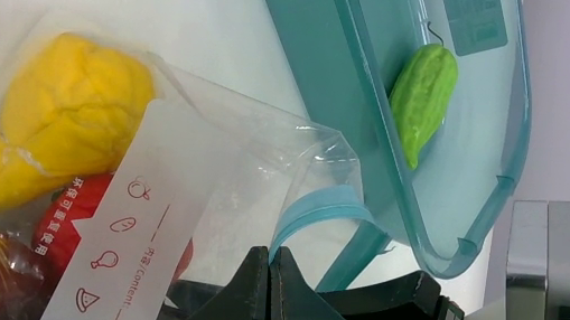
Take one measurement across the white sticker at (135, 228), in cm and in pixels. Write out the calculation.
True span ~ 3.7 cm
Endpoints: (96, 210), (183, 251)
Span in the image = sqrt((183 - 96)**2 + (251 - 210)**2) = 96 px
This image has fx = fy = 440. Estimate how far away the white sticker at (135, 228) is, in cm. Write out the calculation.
Distance from the camera = focal length * true span / span in the image = 440 * 3.7 / 96 = 17.0 cm
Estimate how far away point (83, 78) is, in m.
0.169
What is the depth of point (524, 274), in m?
0.109
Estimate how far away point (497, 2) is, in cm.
39.1
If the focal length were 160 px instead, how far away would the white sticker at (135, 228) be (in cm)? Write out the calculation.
Distance from the camera = focal length * true span / span in the image = 160 * 3.7 / 96 = 6.2 cm
